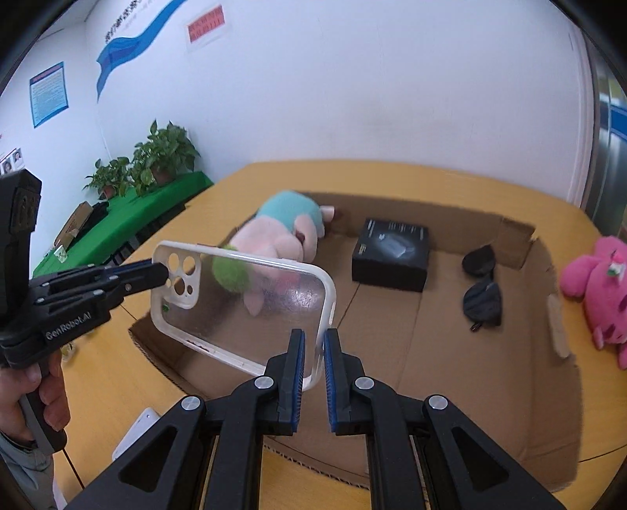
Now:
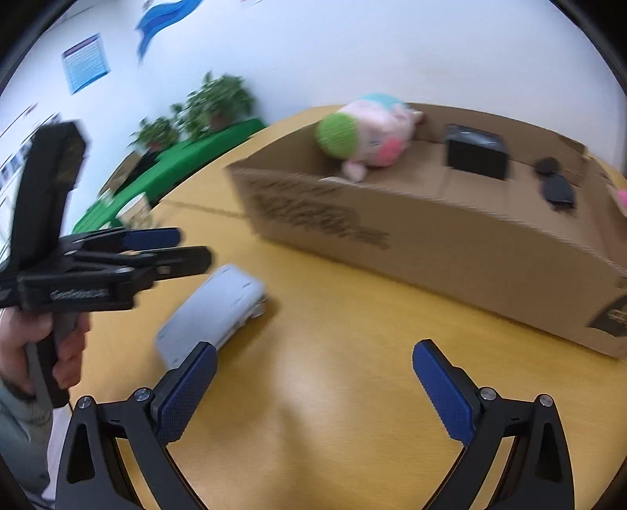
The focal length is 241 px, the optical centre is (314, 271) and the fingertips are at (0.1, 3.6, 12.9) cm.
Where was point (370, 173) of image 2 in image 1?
[268, 304]
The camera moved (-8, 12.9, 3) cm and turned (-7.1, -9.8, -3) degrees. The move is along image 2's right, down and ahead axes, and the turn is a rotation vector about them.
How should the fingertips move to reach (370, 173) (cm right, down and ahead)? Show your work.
Same point in image 1: (268, 304)
Lens distortion: too large to triangulate
Depth ≈ 30.1 cm
Right of the camera ≈ 7.7 cm
Down from the camera ≈ -13.3 cm
Offset = (right, down, depth) - fingertips = (7.7, -13.3, 30.1) - (0.1, 3.6, 12.9) = (7.6, -16.9, 17.2) cm
Between the fingers? no
